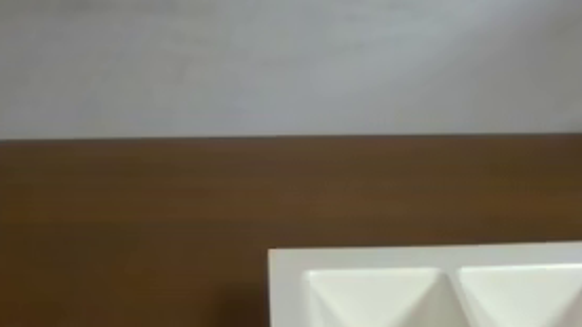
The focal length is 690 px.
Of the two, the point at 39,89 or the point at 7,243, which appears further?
the point at 39,89

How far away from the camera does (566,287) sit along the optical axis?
35.8 centimetres

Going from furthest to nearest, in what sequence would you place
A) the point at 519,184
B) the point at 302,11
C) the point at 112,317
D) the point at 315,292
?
the point at 302,11 → the point at 519,184 → the point at 112,317 → the point at 315,292

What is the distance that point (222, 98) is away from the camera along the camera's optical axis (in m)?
0.607

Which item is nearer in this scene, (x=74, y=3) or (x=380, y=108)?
(x=74, y=3)

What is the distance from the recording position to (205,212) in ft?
1.650

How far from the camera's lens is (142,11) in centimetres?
57.5

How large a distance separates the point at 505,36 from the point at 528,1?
0.033m

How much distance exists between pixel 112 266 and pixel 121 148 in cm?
18.7

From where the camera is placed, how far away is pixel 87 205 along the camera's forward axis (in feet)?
1.686

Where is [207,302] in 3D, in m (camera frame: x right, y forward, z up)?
(-0.050, 0.405, -0.084)

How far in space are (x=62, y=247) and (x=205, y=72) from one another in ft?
0.687

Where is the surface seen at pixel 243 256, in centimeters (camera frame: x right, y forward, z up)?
(-3.1, 45.0, -6.2)

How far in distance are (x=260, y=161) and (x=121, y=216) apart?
5.32 inches

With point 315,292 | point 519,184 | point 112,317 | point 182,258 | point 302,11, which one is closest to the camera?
point 315,292

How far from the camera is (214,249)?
45.8 centimetres

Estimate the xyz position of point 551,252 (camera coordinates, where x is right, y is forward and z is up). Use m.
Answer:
(0.140, 0.367, -0.048)

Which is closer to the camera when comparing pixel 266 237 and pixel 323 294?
pixel 323 294

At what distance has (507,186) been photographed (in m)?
0.535

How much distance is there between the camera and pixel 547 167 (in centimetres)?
56.6

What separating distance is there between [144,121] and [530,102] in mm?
343

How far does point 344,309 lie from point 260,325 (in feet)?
0.183

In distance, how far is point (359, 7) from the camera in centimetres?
57.8
